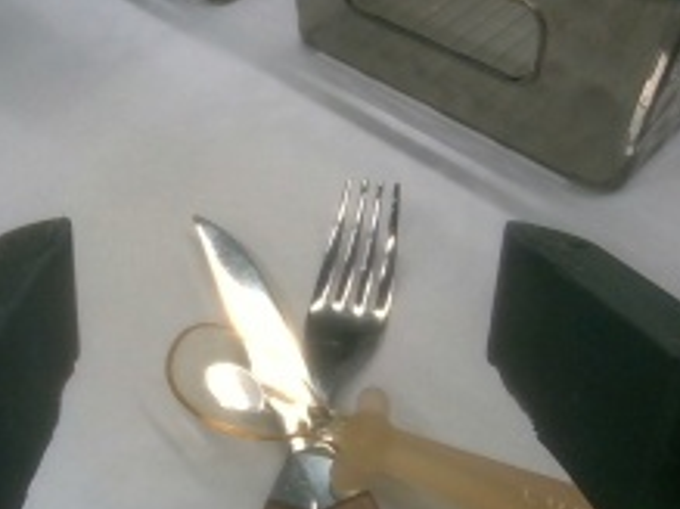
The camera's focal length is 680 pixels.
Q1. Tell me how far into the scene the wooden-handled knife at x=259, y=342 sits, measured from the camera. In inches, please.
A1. 8.2 inches.

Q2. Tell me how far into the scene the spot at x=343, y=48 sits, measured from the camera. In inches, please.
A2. 11.3 inches.

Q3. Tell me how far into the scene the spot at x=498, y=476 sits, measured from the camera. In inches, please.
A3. 6.7 inches.

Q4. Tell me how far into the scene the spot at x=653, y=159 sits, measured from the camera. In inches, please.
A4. 10.0 inches.

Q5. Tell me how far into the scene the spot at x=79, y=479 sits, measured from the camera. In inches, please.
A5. 7.2 inches.

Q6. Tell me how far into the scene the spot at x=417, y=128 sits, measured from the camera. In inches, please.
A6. 10.6 inches.

